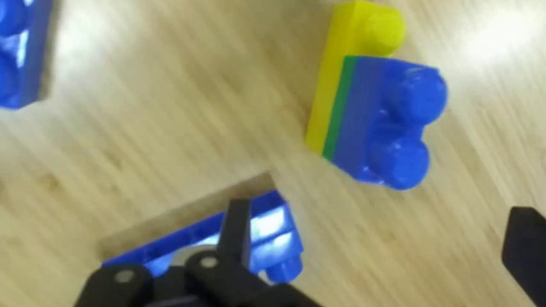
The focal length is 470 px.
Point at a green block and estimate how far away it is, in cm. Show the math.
Location: (346, 75)
Edge pixels: (327, 158), (351, 56)
Size in pixels = √((351 - 327)² + (158 - 56)²) = 105 px
Real size ≈ 6.1 cm
Depth = focal length · real size / size in pixels = 470 · 6.1 / 105 = 27.3 cm
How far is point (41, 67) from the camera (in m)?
0.268
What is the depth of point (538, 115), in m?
0.369
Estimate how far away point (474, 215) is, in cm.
37.7
